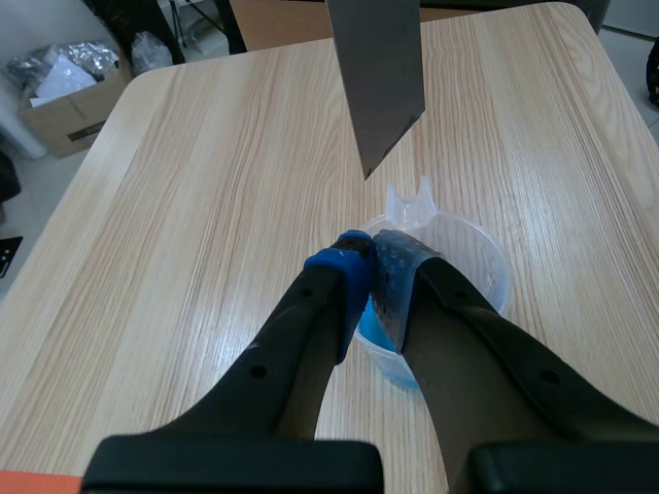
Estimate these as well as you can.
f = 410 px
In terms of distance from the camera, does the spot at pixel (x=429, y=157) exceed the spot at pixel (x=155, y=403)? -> yes
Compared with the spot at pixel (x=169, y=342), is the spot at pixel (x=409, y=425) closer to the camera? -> yes
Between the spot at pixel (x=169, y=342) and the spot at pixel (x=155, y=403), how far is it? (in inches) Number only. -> 1.9
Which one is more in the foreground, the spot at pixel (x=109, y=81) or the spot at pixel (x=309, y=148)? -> spot at pixel (x=309, y=148)
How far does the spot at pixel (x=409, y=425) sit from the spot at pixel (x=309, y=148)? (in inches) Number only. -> 11.1
